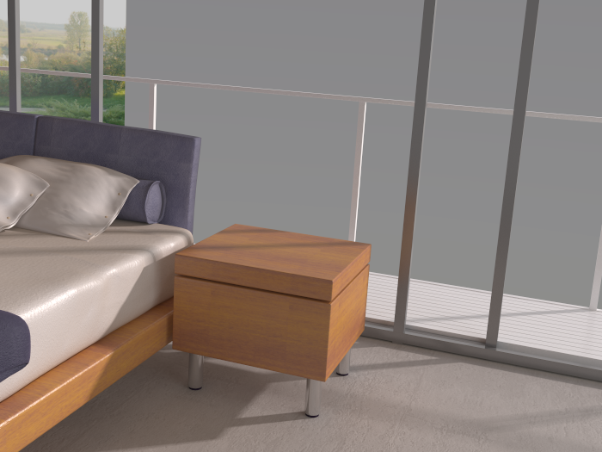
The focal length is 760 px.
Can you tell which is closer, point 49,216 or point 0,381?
point 0,381

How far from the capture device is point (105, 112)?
23.5 m

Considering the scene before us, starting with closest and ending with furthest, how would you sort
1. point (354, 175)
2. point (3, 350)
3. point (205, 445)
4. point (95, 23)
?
point (3, 350), point (205, 445), point (95, 23), point (354, 175)

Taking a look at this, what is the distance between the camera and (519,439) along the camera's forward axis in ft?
9.34

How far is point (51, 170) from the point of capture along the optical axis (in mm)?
3272

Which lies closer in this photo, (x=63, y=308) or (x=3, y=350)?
(x=3, y=350)

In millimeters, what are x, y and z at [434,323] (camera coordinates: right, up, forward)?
(649, -471, 3739)

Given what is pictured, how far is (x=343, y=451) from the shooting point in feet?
8.79

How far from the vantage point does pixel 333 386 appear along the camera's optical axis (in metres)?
3.17

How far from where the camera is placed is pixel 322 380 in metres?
2.79

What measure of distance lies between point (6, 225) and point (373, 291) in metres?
1.97

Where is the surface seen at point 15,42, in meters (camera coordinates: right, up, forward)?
(-1.52, 0.98, 4.01)

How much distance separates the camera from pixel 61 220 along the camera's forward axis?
9.99 feet

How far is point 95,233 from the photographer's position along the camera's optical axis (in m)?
3.02

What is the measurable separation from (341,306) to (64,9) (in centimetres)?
2156

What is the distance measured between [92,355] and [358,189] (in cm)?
216

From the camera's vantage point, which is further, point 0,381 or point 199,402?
point 199,402

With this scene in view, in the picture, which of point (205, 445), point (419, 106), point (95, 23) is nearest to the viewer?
point (205, 445)

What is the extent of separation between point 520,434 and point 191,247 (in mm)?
1429

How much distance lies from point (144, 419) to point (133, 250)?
2.03 ft

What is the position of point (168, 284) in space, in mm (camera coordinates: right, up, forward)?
(-533, -236, 3076)

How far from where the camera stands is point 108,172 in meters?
3.26

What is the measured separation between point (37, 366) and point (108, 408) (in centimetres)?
60
